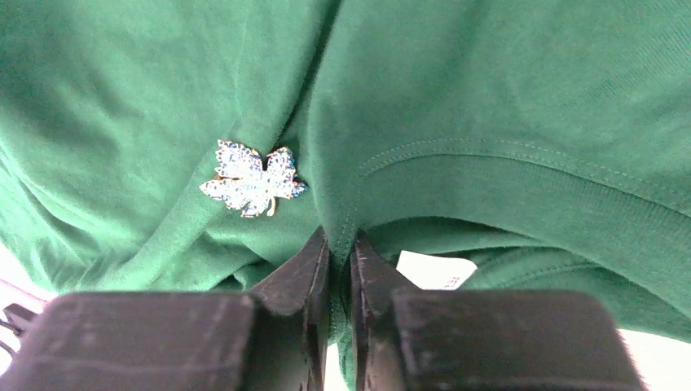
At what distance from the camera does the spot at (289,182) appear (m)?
0.150 m
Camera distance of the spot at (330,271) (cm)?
12.0 cm
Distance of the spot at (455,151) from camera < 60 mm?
nope
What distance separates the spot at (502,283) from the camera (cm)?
14.3 cm
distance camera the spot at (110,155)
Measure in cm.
19.1 cm
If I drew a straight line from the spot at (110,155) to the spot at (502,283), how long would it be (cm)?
20.6 cm
